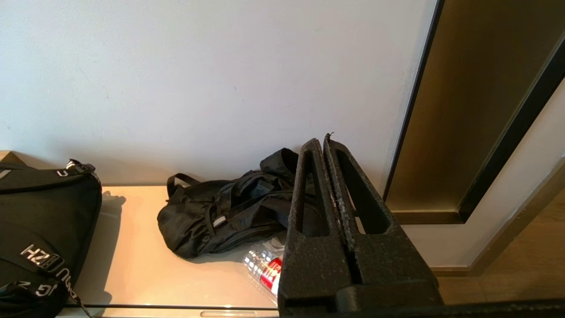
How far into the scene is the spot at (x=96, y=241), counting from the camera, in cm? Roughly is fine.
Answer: roughly 73 centimeters
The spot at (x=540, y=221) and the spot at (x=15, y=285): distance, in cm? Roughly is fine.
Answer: roughly 217 centimeters
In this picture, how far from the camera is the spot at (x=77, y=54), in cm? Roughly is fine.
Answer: roughly 57 centimeters
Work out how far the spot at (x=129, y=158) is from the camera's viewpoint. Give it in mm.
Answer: roughly 792 millimeters
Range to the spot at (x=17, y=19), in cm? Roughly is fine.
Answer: roughly 52 centimeters
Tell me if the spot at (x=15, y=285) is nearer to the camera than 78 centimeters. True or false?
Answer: true
